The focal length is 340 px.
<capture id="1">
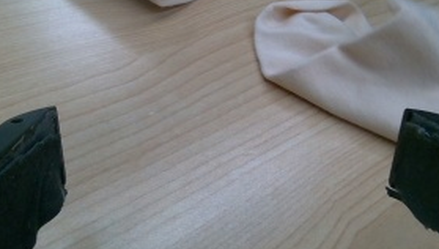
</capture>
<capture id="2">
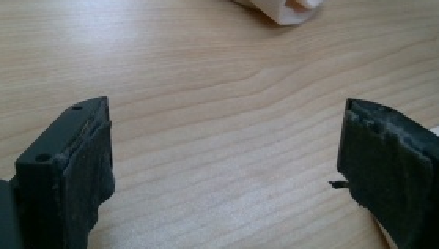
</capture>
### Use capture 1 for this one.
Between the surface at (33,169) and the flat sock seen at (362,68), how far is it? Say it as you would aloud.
Fifteen centimetres

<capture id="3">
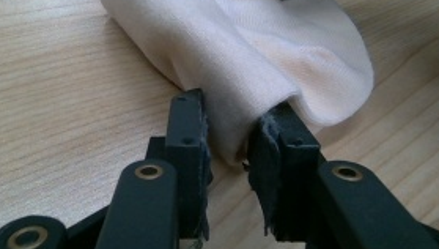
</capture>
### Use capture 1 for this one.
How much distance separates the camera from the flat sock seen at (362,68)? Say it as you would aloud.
Seventeen centimetres

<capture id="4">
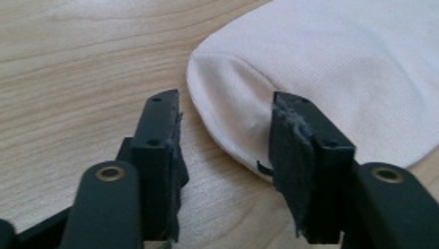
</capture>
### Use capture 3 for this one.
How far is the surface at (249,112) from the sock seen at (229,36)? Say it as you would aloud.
Two centimetres

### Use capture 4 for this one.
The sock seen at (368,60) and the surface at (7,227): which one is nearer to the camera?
The surface at (7,227)

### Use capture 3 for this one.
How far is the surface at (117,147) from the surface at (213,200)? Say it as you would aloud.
Three centimetres

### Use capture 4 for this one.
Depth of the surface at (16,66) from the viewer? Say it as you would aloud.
Eleven centimetres

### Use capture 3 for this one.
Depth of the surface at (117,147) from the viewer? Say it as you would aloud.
Eleven centimetres

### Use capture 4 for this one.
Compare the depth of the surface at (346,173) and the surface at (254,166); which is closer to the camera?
The surface at (346,173)

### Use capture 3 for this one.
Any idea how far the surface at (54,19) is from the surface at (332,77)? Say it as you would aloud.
Eleven centimetres

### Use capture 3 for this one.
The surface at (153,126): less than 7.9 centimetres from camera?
No

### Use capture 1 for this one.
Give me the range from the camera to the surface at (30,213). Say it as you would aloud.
Seven centimetres

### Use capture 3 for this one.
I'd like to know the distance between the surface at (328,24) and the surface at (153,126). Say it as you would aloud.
Nine centimetres

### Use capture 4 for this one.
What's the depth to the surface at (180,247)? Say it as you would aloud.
Ten centimetres

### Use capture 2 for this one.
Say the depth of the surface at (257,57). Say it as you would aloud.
Nineteen centimetres

